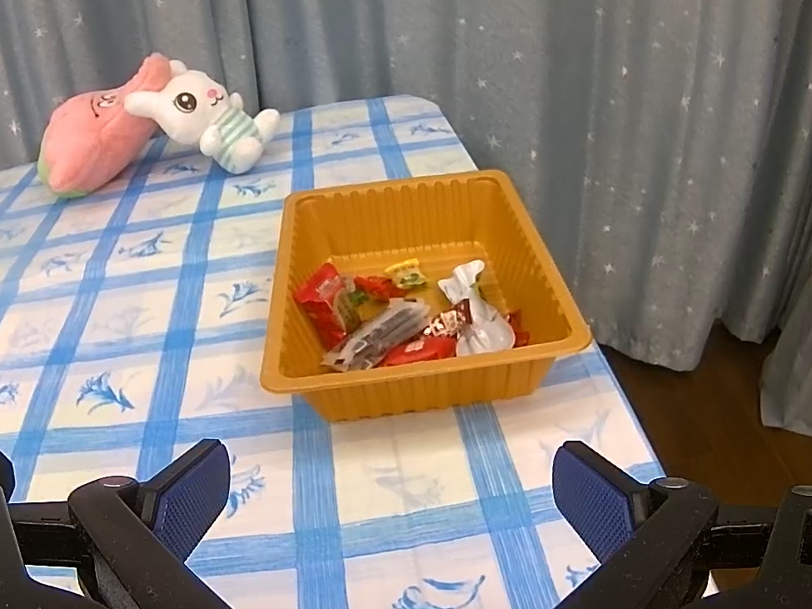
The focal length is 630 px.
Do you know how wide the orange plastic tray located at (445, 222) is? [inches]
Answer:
8 in
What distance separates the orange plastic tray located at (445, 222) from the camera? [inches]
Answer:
24 in
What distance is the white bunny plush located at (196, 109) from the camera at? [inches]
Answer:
29 in
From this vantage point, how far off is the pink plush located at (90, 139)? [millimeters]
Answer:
730 mm
